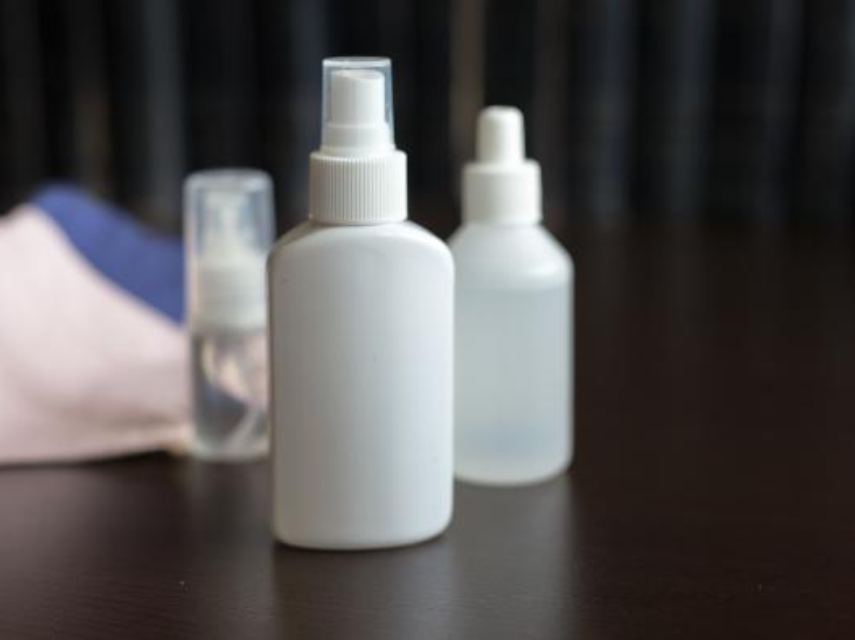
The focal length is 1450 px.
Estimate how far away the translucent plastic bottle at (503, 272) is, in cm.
57.1
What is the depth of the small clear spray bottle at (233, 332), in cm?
62.6
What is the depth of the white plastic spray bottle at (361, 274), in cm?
50.6
